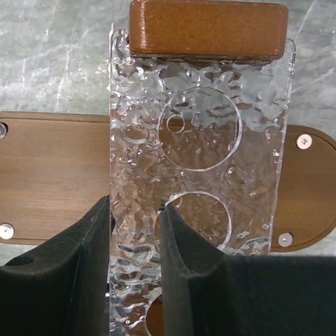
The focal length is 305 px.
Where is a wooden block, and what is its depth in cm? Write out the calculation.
Position in the image: (208, 29)
Edges: (129, 29), (286, 35)
Span in the image = √((286 − 129)² + (35 − 29)²) = 157 px
Actual span ≈ 5.8 cm
Distance from the camera = focal length × actual span / span in the image = 305 × 5.8 / 157 = 11.3 cm
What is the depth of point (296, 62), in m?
0.239
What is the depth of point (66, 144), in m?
0.219
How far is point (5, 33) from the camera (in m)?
0.227
